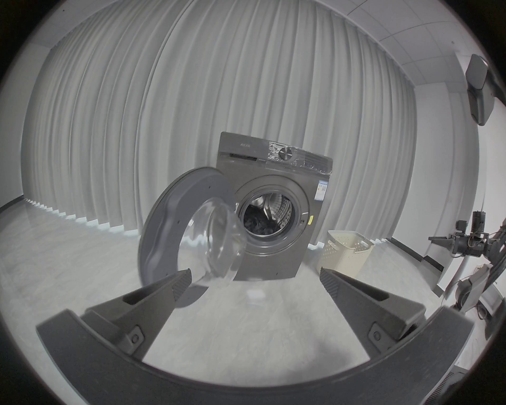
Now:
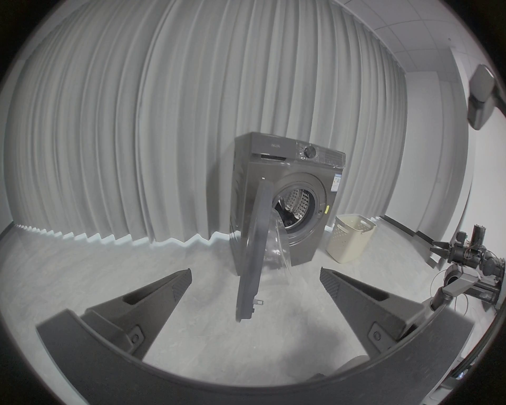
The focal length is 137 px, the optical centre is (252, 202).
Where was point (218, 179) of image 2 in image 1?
hidden
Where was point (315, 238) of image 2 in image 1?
[298, 252]
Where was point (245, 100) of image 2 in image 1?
[237, 108]
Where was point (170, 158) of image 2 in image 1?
[163, 157]
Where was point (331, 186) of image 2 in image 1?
[314, 194]
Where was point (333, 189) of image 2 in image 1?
[317, 197]
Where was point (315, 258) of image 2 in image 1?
[300, 275]
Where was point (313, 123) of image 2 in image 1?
[307, 131]
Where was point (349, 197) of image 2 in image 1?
[350, 214]
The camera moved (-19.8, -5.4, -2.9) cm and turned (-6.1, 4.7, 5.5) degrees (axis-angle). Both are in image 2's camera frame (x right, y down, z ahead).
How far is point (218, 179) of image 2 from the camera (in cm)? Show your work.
Match in image 1: hidden, so can't triangulate
Depth ≈ 100.5 cm
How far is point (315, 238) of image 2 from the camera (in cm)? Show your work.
Match in image 1: (298, 252)
Lens distortion: too large to triangulate
Depth ≈ 88.3 cm
